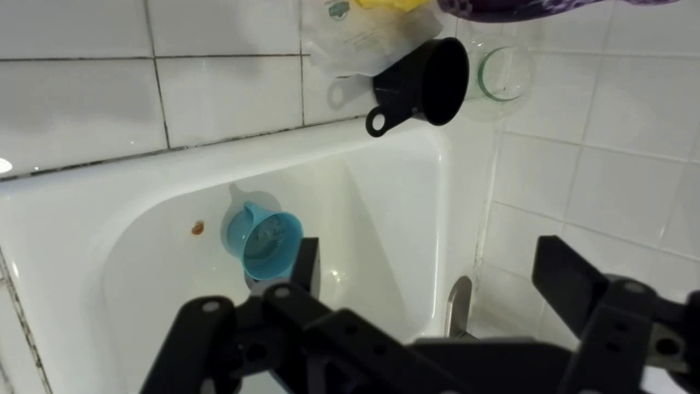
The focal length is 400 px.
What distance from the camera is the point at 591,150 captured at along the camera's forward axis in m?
0.527

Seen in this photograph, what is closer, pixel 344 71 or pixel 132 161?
pixel 132 161

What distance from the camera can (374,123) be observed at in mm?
324

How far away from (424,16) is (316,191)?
0.331m

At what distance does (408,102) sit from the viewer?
0.334m

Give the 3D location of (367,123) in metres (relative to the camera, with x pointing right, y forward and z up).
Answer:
(0.011, 0.314, 0.060)

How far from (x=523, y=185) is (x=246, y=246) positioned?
41.4 cm

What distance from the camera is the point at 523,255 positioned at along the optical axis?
24.79 inches

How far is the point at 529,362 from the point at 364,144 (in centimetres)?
32.3

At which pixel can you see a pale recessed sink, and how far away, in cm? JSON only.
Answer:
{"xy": [402, 208], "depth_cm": 60.4}

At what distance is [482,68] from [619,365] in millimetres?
489

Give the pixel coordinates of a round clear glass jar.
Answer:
(500,76)

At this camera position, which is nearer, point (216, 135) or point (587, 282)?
point (587, 282)

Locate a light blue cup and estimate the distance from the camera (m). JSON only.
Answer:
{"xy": [266, 240], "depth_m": 0.567}

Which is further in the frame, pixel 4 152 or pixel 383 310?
pixel 383 310

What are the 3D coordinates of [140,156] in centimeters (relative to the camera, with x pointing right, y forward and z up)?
(-13.3, 25.1, 2.7)

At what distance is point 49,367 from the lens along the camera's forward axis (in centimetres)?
24.5

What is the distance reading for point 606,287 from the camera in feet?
0.392

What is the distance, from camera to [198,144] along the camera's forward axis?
0.902 feet

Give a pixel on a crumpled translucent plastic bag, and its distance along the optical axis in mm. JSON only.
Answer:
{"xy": [377, 41], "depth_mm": 342}

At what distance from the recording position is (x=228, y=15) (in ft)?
0.871
